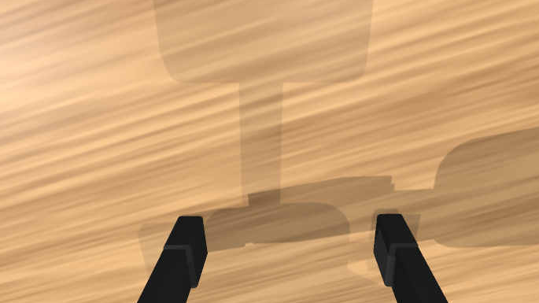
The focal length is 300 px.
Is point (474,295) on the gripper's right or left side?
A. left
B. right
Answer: B
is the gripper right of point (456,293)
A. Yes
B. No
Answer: B
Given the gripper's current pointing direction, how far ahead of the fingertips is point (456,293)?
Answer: 6 mm.
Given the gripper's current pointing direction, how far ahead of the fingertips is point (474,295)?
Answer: 7 mm.
